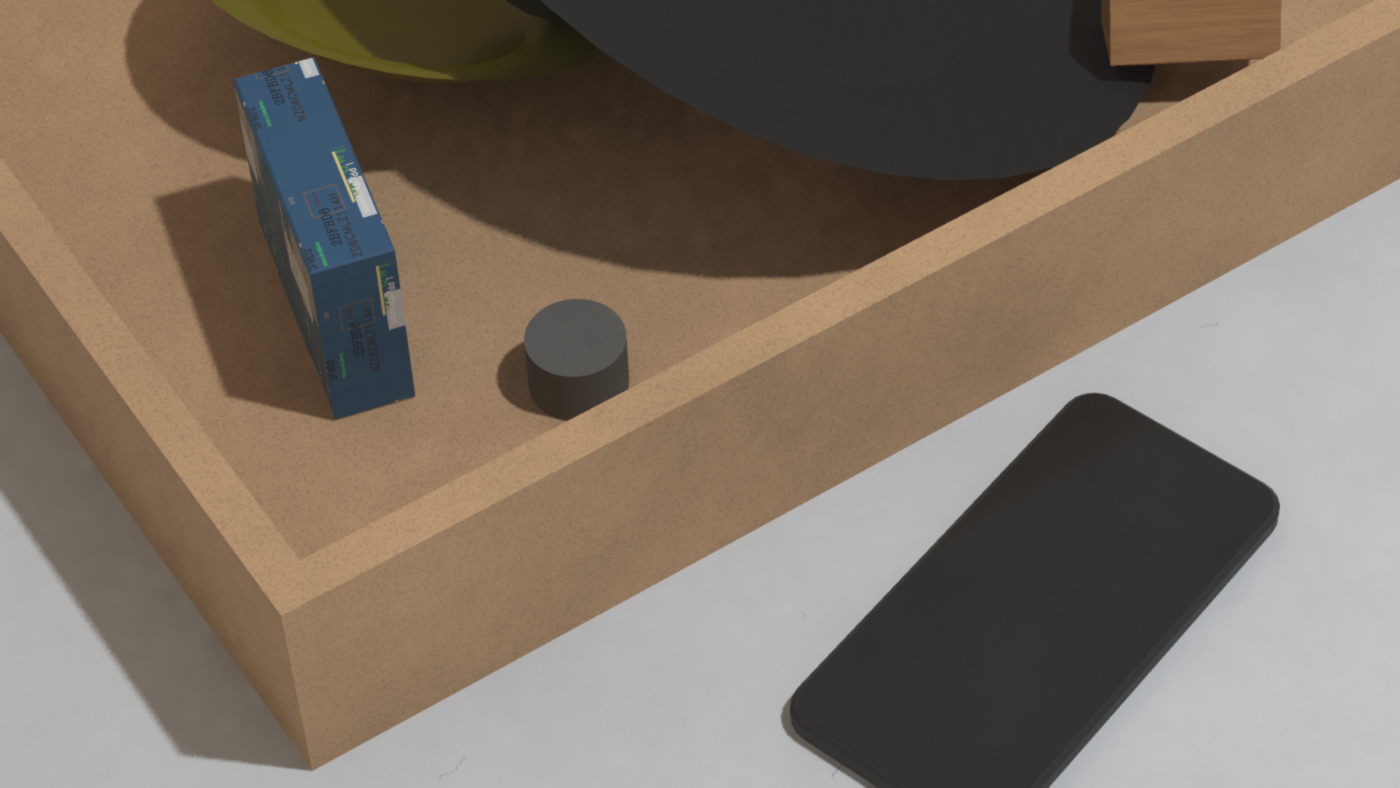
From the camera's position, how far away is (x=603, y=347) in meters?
1.073

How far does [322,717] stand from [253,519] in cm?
6.3

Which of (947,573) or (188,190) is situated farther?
(188,190)

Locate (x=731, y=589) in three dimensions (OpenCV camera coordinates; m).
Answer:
(0.009, 0.058, 1.045)

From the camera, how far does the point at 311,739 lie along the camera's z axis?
99.7 centimetres

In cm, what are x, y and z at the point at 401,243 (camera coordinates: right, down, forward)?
(-9.5, -4.8, 113.2)

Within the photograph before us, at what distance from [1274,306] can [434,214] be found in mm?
269

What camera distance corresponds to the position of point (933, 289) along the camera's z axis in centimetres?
102.8

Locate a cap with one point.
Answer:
(575, 357)

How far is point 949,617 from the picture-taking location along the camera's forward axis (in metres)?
1.026

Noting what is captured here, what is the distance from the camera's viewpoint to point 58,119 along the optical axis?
1171 mm

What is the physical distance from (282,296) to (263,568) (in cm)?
17.7

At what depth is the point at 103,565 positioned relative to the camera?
1.056 meters

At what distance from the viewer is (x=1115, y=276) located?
108.1 centimetres

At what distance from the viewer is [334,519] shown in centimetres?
106.1

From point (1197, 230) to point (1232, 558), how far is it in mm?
112

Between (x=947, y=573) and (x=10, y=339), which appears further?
(x=10, y=339)

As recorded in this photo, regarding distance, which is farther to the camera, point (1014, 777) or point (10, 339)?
point (10, 339)
